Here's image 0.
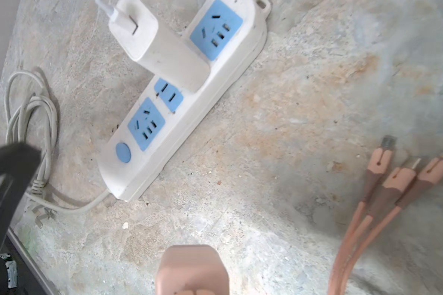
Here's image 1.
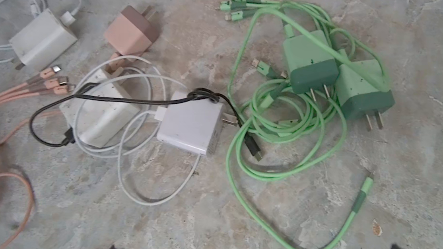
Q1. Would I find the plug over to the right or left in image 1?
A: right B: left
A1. A

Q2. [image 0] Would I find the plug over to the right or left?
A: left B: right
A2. A

